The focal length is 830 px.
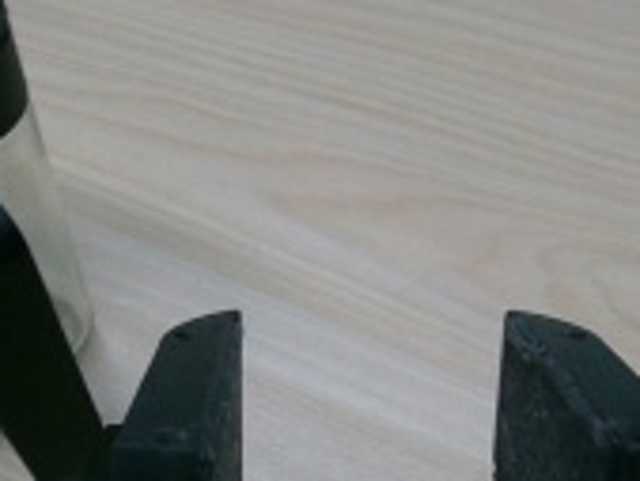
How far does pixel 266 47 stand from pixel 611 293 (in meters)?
0.15

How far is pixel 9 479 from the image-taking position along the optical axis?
0.17 metres

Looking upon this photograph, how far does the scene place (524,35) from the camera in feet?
0.99

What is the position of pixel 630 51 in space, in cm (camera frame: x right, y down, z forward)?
(10.8, -6.5, 29.6)

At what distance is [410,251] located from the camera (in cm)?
22.3

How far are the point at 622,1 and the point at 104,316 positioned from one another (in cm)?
23.0

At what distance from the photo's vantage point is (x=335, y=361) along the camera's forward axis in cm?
19.6

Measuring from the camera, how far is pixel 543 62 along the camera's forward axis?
291mm

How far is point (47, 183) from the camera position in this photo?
16.2 centimetres

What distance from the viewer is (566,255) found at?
0.22 m

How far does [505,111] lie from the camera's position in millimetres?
270

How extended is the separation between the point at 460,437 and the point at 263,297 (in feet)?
0.20

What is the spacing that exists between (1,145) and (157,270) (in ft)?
0.25

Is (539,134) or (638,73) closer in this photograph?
(539,134)

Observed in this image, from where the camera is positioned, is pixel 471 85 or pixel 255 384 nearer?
pixel 255 384

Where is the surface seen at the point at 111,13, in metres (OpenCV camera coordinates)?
(-0.078, -0.084, 0.315)

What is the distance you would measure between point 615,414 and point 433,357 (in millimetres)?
121

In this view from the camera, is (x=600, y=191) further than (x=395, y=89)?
No

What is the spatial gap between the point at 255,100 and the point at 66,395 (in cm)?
15.9

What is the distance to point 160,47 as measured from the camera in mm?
297

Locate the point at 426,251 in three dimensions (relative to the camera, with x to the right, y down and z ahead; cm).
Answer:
(2.8, 0.4, 22.3)

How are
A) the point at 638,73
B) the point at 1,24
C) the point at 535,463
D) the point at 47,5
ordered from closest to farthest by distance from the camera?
1. the point at 535,463
2. the point at 1,24
3. the point at 638,73
4. the point at 47,5

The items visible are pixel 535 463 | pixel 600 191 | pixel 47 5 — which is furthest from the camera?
pixel 47 5
